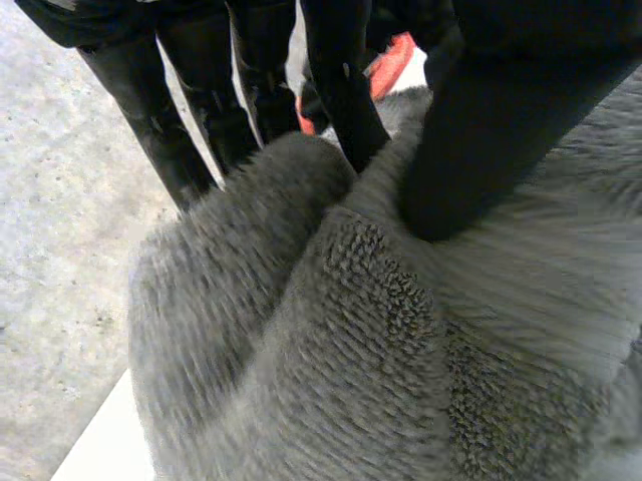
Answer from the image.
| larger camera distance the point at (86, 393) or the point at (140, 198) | The point at (140, 198) |
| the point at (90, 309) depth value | 59cm |
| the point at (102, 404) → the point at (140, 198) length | 34cm |
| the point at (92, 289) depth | 60cm |
